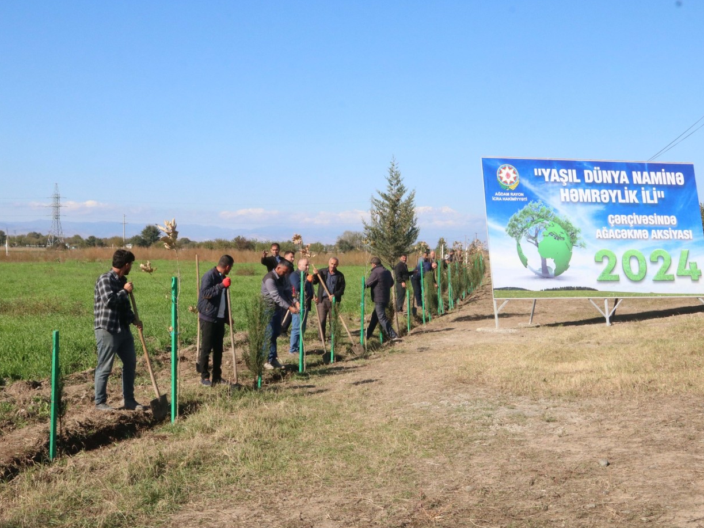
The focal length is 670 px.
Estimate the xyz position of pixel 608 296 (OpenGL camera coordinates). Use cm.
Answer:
(575, -74, -1496)

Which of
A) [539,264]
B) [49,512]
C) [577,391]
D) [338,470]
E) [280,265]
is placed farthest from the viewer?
[539,264]

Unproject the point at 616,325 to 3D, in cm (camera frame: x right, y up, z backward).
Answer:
(590, -136, -1486)

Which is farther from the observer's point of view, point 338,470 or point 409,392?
point 409,392

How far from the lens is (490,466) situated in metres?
5.59

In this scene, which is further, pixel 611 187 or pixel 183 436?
pixel 611 187

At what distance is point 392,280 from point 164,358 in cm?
488

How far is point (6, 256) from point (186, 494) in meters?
53.7

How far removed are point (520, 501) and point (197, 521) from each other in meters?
2.25

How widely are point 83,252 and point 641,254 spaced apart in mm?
49056

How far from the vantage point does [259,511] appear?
474cm

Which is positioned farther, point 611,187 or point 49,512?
point 611,187

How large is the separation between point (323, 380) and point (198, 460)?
397cm

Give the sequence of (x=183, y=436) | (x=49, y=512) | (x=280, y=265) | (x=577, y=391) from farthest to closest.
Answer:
1. (x=280, y=265)
2. (x=577, y=391)
3. (x=183, y=436)
4. (x=49, y=512)

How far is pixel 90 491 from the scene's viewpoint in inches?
200

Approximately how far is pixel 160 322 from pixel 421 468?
1101 cm

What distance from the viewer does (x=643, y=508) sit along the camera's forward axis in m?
4.47

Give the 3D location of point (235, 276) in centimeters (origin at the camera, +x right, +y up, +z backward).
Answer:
(-688, -72, -3974)

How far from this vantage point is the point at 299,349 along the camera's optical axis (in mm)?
10942

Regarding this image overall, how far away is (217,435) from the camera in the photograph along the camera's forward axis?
6482 millimetres

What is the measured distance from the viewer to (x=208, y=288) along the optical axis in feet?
28.9

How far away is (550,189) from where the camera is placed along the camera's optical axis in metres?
15.0

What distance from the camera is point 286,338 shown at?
46.6 feet
